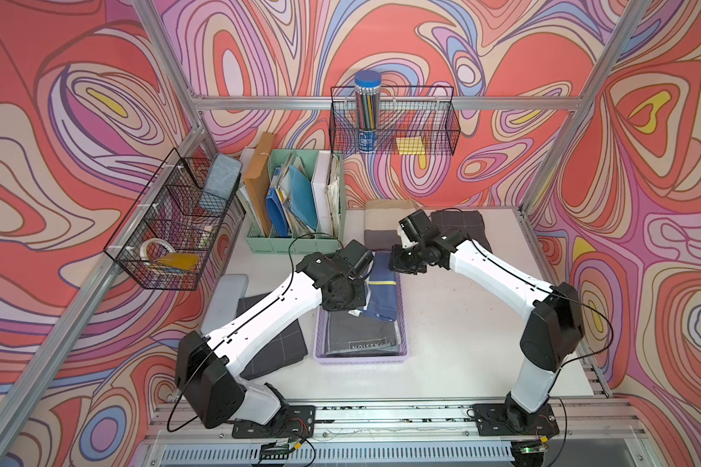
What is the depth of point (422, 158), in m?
1.100
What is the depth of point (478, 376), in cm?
83.9
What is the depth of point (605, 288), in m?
0.839
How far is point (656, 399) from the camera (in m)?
0.698
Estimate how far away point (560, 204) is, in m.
1.040
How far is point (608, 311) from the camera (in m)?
0.838
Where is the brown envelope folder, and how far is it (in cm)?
(258, 175), 84.6 cm
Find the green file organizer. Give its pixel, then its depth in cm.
(306, 189), 95.4 cm
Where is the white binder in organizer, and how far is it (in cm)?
(319, 183), 93.2 cm
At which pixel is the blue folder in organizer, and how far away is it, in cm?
(274, 205), 97.0 cm
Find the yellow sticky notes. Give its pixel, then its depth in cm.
(415, 146), 92.9 cm
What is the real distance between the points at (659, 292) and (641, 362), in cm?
18.9
